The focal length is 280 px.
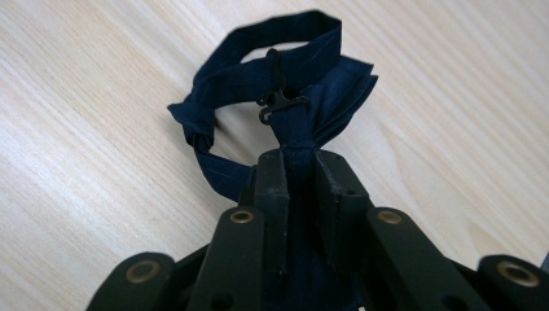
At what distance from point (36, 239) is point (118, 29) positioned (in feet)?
0.362

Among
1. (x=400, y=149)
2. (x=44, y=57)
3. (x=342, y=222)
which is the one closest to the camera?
(x=342, y=222)

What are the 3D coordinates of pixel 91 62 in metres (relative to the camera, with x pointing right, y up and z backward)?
(-0.094, 0.047, -0.143)

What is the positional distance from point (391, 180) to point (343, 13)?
0.109 metres

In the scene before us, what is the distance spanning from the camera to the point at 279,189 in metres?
0.074

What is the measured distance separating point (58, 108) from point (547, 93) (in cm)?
31.2

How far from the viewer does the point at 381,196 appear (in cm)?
16.9

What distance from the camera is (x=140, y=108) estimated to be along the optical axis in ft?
0.477

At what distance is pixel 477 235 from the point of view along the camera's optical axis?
0.588 ft

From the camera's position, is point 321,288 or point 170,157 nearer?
point 321,288

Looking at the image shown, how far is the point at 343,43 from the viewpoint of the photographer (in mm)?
175

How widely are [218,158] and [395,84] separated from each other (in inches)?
4.97

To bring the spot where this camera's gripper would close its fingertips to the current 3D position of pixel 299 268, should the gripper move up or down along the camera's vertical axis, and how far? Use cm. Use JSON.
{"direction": "down", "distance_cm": 3.0}

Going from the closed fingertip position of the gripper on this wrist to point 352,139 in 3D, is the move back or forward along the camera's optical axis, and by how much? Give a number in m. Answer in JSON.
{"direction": "forward", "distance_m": 0.057}

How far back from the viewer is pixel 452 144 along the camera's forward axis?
0.601 feet

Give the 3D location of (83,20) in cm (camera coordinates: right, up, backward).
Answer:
(-9.9, 7.0, -14.6)

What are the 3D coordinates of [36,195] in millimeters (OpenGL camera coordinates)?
(-110, -19, -130)

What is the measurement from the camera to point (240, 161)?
15.4 centimetres

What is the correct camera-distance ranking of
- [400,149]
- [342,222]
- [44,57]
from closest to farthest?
[342,222] < [44,57] < [400,149]

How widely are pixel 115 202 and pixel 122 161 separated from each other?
0.067 feet

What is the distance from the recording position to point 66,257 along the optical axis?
129mm

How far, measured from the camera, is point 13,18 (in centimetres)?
13.9

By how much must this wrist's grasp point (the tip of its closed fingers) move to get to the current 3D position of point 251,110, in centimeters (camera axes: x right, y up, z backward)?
(-2.1, 3.1, -4.6)

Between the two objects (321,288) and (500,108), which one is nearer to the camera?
(321,288)

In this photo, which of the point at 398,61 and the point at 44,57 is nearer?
the point at 44,57

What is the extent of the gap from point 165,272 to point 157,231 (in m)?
0.092

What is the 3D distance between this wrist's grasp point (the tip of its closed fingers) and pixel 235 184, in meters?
0.027
